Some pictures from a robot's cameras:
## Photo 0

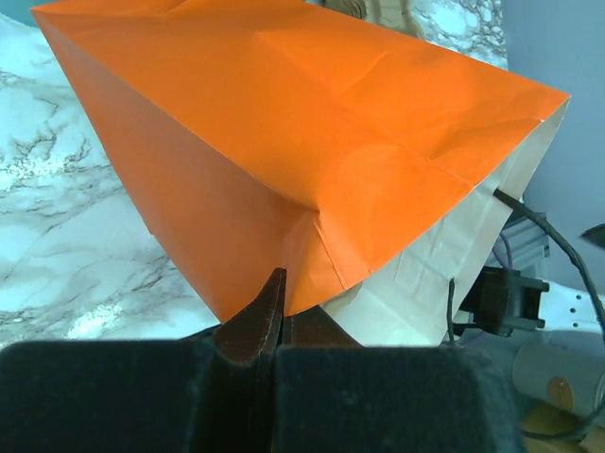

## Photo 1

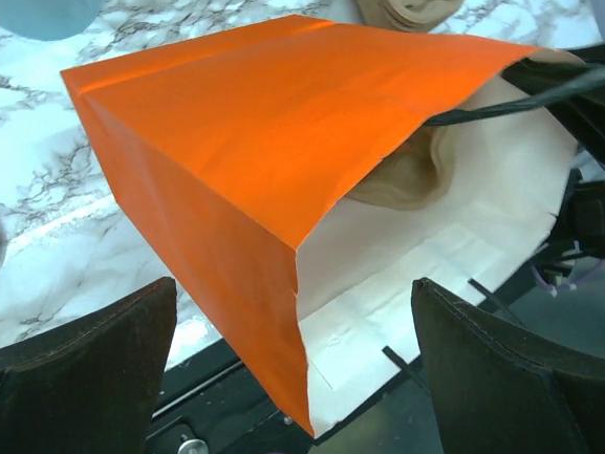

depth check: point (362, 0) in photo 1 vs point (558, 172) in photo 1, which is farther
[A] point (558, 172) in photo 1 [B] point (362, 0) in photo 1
B
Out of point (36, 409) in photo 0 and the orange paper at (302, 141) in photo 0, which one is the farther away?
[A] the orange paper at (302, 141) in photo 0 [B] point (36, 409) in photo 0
A
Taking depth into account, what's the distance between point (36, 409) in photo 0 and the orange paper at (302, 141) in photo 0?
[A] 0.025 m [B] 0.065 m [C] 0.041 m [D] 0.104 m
D
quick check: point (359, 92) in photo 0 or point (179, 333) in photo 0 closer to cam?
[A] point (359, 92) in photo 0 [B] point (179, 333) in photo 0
A
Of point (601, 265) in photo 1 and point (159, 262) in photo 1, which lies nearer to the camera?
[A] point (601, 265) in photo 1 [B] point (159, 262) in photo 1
B
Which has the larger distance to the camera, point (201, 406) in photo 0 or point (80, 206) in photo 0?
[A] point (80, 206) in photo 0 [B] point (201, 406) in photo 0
A
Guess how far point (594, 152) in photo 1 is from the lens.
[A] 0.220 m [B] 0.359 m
A
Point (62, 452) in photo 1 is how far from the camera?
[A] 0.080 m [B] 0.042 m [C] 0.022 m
A
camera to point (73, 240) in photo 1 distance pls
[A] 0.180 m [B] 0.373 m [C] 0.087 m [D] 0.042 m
B
